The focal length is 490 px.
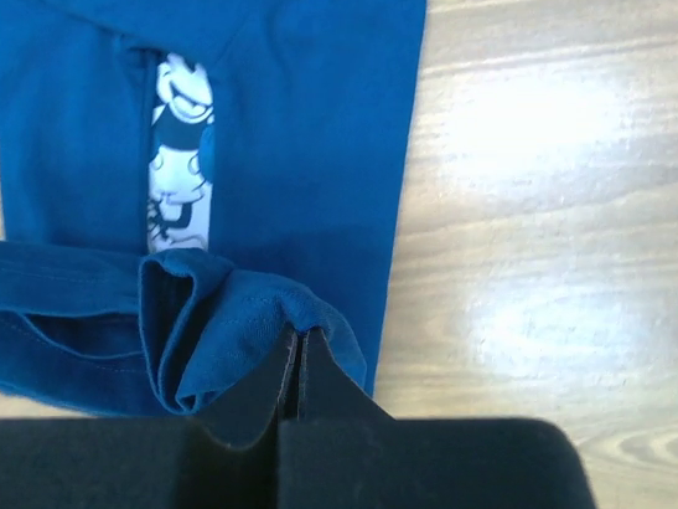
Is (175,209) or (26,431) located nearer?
(26,431)

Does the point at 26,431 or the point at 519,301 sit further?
the point at 519,301

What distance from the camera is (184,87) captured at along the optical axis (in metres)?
0.248

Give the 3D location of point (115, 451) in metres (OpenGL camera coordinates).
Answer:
(-0.015, -0.013, -0.032)

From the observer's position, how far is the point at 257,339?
138 millimetres

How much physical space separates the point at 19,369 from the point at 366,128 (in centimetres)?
18.1

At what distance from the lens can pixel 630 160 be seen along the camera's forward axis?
9.00 inches

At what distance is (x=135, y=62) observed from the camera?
0.246 meters

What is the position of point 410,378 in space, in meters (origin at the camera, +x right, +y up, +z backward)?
(0.038, -0.066, -0.259)

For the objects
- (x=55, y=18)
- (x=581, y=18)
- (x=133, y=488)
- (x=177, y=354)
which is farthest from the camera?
(x=55, y=18)

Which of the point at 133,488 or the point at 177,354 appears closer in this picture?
the point at 133,488

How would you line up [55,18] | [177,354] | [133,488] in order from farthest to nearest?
[55,18] > [177,354] > [133,488]

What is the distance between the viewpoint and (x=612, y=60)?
223 mm

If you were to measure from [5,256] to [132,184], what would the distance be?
93 millimetres

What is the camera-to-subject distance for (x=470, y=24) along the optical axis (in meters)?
0.228

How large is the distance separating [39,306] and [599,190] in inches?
9.47

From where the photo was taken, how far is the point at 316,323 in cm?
13.7

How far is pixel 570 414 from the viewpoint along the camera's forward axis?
25.0cm

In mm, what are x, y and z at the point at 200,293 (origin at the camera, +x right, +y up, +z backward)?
(-43, -12, -149)

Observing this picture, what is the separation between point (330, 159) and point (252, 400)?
17.3cm

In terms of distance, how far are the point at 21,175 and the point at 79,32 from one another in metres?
0.085

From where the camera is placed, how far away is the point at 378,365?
260mm

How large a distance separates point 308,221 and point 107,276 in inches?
3.99
